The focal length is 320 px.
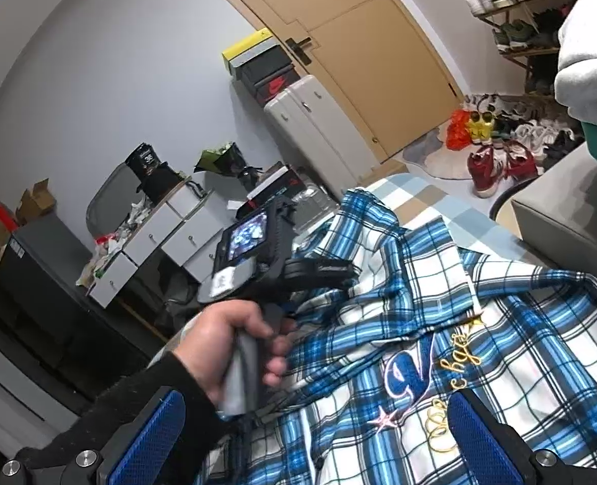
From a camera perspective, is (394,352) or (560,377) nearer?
(560,377)

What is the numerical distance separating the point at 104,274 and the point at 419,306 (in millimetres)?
1854

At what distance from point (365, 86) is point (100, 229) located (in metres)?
1.974

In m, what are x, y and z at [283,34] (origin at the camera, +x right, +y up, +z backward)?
(-0.115, 1.340, -1.691)

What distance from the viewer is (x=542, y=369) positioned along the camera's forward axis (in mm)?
149

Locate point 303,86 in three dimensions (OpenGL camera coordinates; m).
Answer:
(0.013, 0.749, -1.374)

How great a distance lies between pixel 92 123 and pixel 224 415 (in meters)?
2.266

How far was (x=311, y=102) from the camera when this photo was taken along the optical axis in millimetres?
1401

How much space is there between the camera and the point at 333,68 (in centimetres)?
179.3

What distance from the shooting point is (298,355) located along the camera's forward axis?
32.0cm

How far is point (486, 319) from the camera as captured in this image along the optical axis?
0.750 ft

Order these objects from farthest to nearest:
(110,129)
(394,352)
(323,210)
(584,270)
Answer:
(110,129) → (323,210) → (394,352) → (584,270)

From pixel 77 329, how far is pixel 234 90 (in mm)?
1836

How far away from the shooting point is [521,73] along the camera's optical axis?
1.174 metres

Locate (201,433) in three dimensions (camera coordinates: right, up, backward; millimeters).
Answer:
(-65, -119, -168)

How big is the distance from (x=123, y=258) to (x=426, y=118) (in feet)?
6.888

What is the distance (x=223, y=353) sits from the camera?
209mm

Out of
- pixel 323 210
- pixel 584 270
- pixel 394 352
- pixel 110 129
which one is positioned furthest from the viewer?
pixel 110 129

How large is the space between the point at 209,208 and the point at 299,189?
539 mm

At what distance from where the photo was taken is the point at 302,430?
10.40 inches

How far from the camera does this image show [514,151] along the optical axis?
934 mm

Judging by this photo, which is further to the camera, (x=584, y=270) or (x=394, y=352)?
(x=394, y=352)

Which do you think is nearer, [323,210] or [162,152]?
[323,210]
